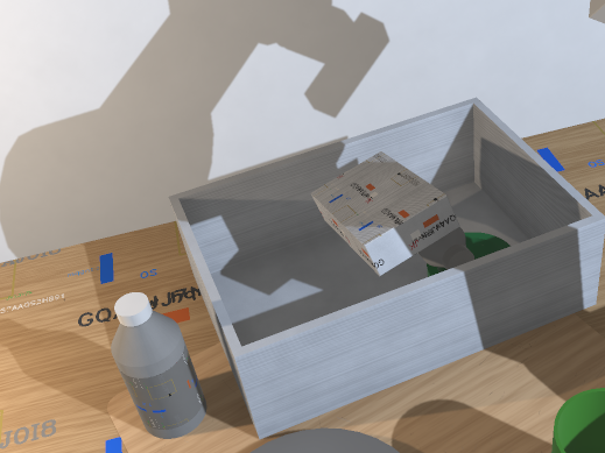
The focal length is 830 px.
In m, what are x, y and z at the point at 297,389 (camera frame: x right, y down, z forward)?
(-0.004, 0.153, 0.776)

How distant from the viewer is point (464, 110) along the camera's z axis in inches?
38.49

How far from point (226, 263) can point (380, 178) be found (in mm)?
229

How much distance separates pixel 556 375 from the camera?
801 millimetres

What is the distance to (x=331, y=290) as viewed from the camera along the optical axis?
93.7 cm

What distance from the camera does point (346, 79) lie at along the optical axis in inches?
46.19

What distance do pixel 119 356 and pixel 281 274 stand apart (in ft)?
0.866

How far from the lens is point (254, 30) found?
3.617ft

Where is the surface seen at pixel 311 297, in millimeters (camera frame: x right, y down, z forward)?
(11, 80, 933)

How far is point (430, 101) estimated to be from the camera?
122.3 cm

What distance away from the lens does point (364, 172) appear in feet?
2.952

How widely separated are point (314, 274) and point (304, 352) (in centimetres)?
22.0

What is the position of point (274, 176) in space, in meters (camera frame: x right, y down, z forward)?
(-0.031, -0.056, 0.940)

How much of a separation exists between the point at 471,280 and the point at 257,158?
0.527 metres

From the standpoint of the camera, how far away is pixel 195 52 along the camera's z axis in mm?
1105

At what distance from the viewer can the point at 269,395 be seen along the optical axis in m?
0.767
